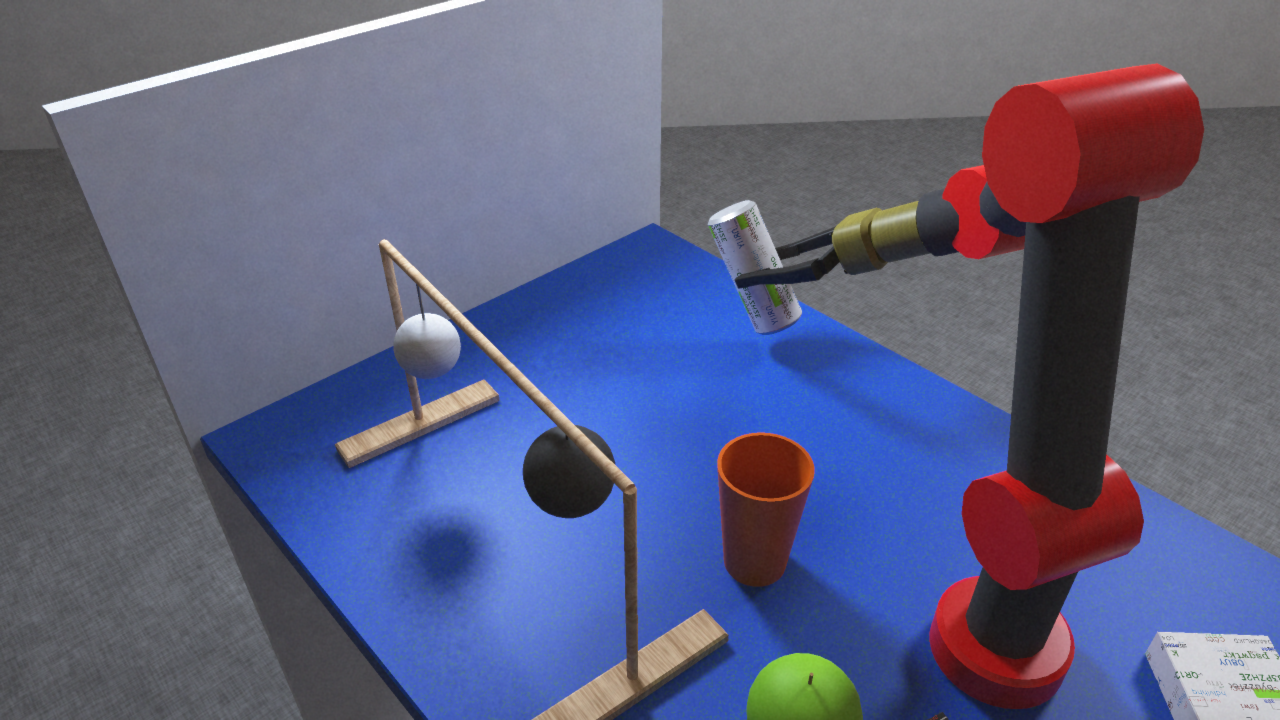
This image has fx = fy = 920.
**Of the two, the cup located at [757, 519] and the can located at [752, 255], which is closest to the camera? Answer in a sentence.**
Of the cup located at [757, 519] and the can located at [752, 255], the lower depth value goes to the cup.

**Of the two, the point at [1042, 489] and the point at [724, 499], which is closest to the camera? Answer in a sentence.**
Of the point at [1042, 489] and the point at [724, 499], the lower depth value goes to the point at [1042, 489].

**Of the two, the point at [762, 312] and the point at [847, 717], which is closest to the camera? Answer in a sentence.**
Of the point at [762, 312] and the point at [847, 717], the lower depth value goes to the point at [847, 717].

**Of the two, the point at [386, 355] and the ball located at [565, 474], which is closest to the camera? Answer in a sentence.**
Of the point at [386, 355] and the ball located at [565, 474], the lower depth value goes to the ball located at [565, 474].

